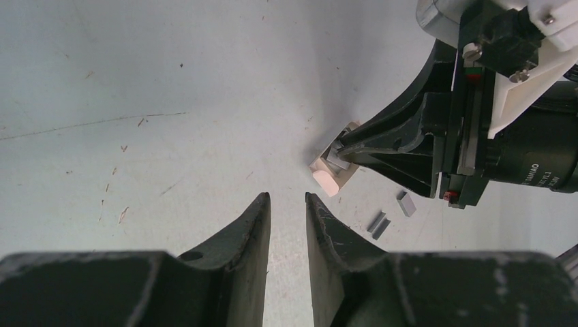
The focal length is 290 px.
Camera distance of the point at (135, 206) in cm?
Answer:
19.1 centimeters
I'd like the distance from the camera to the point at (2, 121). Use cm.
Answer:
15.5 centimeters
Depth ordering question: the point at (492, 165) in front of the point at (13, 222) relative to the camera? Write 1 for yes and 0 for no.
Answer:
1
